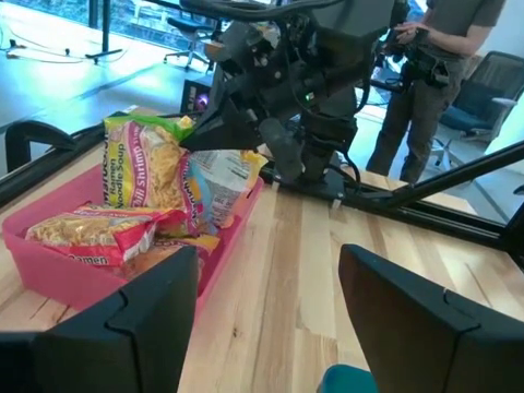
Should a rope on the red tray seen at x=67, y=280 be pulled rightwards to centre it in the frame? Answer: yes
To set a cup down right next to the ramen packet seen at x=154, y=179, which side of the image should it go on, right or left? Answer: left
